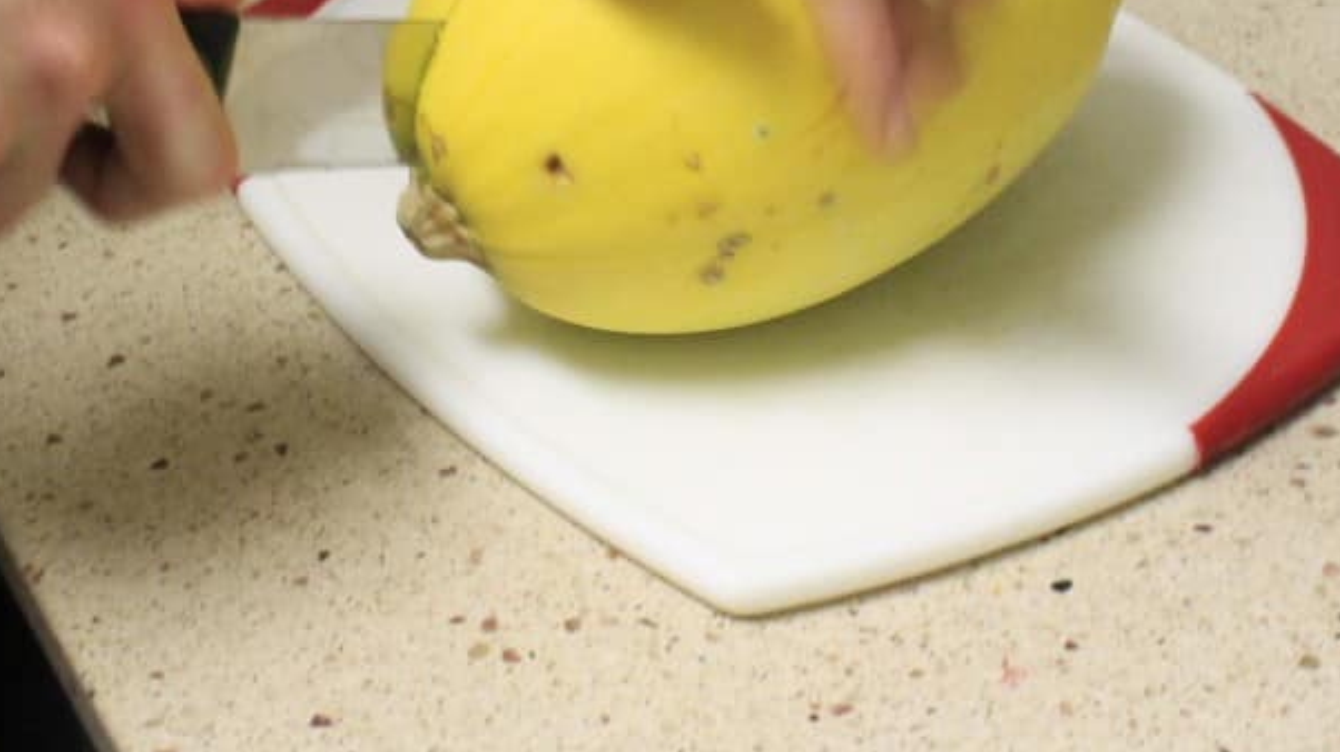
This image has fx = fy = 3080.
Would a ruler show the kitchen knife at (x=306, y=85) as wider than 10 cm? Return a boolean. false
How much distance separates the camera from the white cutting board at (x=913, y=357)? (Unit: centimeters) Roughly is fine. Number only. 93
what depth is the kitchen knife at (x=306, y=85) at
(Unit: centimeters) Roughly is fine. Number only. 92
